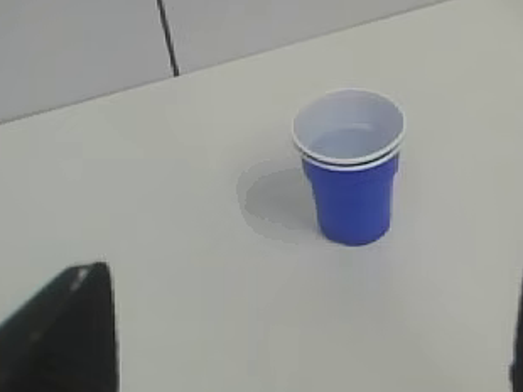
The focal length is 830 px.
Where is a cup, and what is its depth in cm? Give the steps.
Position in the image: (350, 132)
Edges: (331, 239), (354, 90)
Apparent size = sqrt((354 - 331)^2 + (239 - 90)^2) = 151 px
Real size: about 10.0 cm
Depth = focal length * real size / apparent size = 830 * 10.0 / 151 = 55.0 cm
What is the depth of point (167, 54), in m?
0.714
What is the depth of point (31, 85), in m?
0.684
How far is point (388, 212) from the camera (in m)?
0.553
